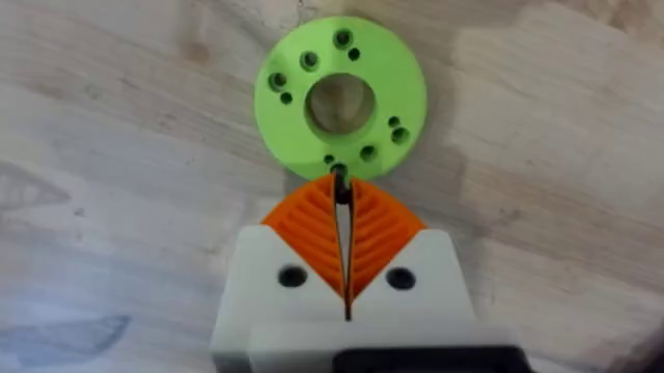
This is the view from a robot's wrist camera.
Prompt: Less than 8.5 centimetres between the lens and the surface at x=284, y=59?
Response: No.

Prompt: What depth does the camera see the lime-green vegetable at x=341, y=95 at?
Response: 21.5 centimetres.

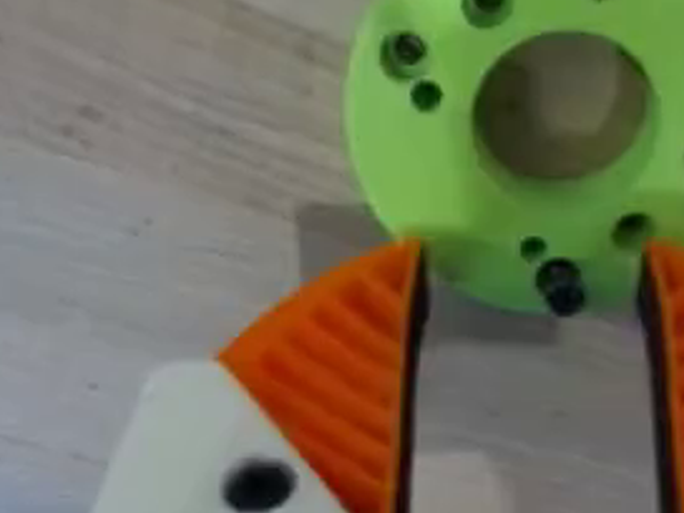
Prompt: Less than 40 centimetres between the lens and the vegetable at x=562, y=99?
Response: Yes.

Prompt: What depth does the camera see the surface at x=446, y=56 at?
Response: 18.2 centimetres.

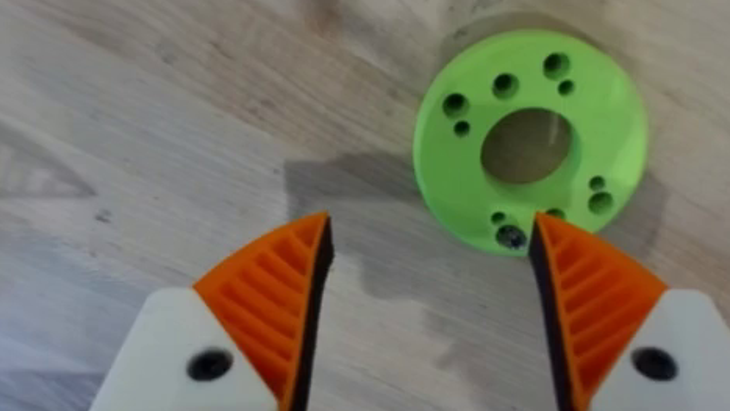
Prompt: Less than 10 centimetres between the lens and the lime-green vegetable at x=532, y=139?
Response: No.

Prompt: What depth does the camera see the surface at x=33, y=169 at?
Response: 26.2 centimetres.

